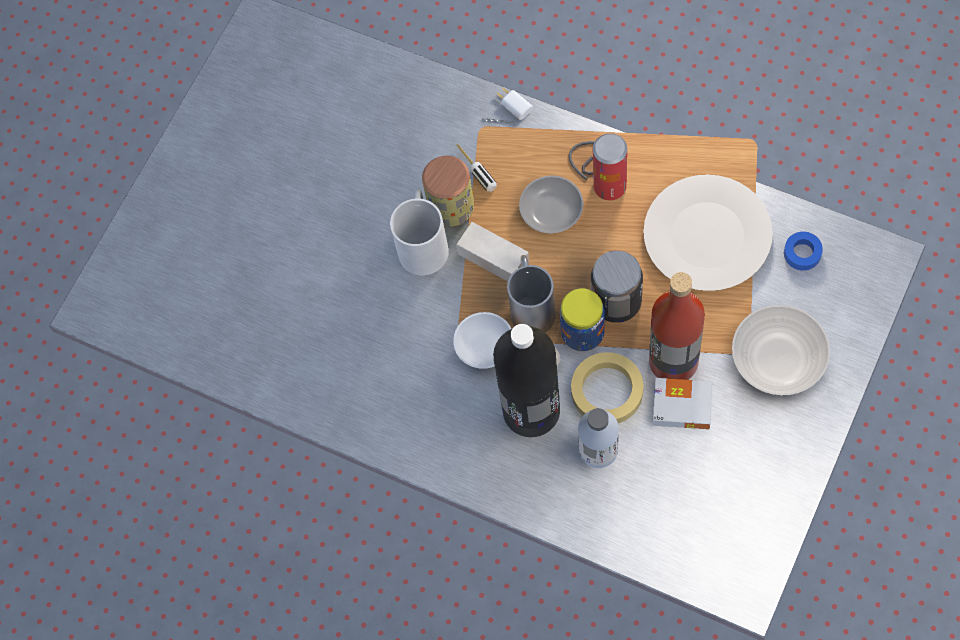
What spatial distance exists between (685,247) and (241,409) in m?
0.74

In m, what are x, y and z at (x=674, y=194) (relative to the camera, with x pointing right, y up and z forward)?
(0.308, 0.199, 2.761)

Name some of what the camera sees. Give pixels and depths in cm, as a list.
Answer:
- bowl [479,338]: 269.9 cm
- plate [708,231]: 274.2 cm

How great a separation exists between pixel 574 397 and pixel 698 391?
0.19m

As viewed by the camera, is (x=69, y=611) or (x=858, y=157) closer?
(x=69, y=611)

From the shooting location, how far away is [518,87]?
3854 mm

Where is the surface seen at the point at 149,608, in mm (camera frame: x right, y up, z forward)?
(-657, -574, 3463)

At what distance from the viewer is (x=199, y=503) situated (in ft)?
11.61

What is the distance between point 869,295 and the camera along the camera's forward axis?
2687 mm

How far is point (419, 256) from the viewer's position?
2.69 metres

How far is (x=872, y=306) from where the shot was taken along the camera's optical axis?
2.68 meters

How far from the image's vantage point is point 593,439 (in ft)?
8.24

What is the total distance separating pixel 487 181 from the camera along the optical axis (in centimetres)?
278.4

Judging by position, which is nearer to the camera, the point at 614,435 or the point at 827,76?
the point at 614,435

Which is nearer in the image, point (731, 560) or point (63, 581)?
point (731, 560)

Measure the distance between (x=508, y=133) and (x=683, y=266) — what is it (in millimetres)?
369

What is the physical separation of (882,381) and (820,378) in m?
0.94

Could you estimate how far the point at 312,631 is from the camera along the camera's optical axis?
3.42 m
